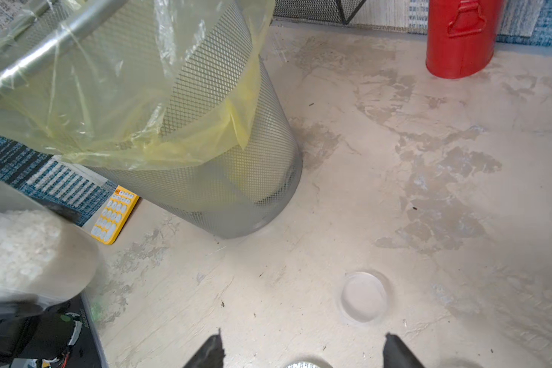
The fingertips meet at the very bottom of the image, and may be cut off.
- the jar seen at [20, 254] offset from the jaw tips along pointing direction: 55 mm
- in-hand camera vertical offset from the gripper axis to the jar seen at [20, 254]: Up 1 mm
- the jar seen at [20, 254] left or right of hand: Left
